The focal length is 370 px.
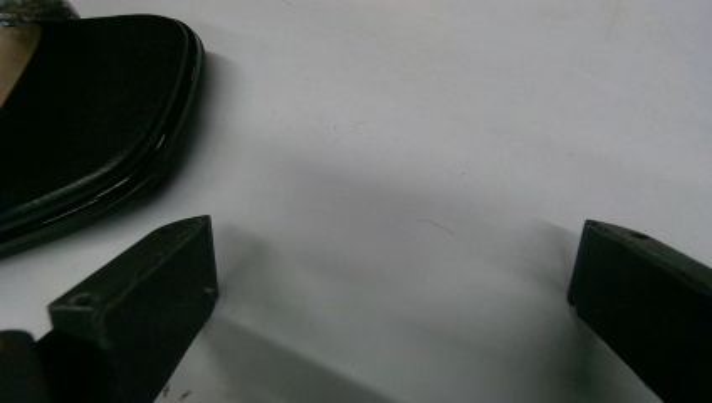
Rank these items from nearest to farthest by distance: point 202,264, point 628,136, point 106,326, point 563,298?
1. point 106,326
2. point 202,264
3. point 563,298
4. point 628,136

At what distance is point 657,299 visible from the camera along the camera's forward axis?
6.2cm

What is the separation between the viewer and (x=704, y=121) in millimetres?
122

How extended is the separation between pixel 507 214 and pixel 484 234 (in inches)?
0.40

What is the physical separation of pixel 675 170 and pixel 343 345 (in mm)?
116

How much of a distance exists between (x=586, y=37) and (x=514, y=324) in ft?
0.379

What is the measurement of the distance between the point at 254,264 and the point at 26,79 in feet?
0.297

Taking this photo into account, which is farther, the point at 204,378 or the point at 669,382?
the point at 204,378

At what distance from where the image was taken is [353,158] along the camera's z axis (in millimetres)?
117

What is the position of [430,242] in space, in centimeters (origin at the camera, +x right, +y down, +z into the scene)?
(2.2, 1.2, 10.5)

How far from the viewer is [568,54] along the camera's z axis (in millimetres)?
136

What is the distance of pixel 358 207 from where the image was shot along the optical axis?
110 mm

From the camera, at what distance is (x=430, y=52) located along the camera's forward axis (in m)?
0.137

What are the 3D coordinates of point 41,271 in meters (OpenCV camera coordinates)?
(-0.091, 0.020, 0.105)

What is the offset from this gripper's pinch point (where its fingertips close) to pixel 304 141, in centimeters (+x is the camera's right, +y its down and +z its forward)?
(-2.5, -2.6, 0.7)

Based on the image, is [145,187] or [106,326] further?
[145,187]

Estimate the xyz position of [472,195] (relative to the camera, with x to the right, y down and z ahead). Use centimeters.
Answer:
(3.6, -0.2, 11.1)

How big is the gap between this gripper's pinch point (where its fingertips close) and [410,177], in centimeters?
1.6

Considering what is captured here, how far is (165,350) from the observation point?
0.212 feet

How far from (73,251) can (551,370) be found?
13.6 centimetres

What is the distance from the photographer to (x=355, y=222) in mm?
108

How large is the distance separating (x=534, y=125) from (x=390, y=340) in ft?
0.277

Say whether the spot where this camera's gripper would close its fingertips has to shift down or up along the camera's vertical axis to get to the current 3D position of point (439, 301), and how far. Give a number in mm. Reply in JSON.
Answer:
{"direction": "down", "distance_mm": 20}

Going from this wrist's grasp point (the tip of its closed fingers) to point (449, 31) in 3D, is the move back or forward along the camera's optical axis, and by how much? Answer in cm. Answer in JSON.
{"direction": "forward", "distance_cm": 2.9}

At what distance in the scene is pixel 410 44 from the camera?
138 millimetres

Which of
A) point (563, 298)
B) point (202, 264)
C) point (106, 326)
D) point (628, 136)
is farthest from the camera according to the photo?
point (628, 136)

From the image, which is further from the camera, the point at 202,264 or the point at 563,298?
the point at 563,298
